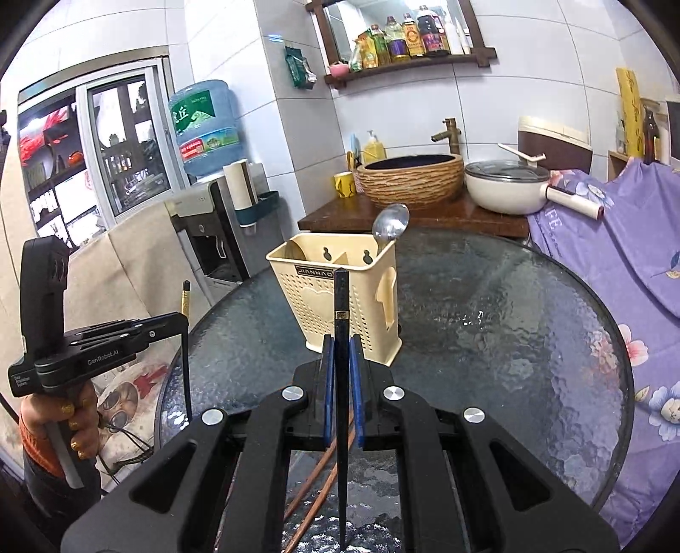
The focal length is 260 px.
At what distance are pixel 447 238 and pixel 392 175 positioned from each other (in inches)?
10.60

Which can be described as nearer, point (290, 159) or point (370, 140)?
point (290, 159)

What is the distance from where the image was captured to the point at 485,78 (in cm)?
70.5

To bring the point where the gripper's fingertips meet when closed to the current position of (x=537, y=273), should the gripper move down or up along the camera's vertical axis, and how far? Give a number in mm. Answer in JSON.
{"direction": "up", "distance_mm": 38}

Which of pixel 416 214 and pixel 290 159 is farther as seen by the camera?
pixel 290 159

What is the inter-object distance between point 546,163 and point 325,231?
0.834 m

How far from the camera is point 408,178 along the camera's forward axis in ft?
2.359

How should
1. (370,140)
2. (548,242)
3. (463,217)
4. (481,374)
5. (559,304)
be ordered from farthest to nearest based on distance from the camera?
(370,140), (463,217), (548,242), (559,304), (481,374)

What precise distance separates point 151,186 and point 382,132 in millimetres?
1095

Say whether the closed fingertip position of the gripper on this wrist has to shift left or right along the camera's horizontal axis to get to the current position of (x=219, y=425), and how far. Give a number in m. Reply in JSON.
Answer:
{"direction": "left", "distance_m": 0.035}

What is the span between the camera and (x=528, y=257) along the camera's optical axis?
0.445 meters

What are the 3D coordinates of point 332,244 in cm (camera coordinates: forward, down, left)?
(33.2, -3.8, 1.0)

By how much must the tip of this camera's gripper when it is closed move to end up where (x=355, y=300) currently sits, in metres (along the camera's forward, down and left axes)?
(0.134, -0.011, -0.015)

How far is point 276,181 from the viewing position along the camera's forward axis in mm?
1002

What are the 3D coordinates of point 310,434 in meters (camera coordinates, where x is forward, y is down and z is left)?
(0.064, 0.045, 0.008)

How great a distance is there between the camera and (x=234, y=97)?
85.6 centimetres

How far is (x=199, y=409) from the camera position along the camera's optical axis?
11.86 inches

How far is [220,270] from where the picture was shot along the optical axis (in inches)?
43.41

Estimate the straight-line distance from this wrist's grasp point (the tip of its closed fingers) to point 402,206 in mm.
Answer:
198

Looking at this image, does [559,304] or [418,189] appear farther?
[418,189]

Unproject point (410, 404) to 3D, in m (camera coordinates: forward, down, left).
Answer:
(0.070, 0.039, -0.022)

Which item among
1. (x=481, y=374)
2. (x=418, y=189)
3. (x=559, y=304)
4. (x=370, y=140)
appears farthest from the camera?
(x=370, y=140)

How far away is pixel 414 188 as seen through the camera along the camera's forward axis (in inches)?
28.90

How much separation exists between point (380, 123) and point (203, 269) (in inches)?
41.81

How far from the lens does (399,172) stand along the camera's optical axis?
2.358 feet

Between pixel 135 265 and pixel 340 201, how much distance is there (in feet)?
3.063

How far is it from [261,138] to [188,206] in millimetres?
402
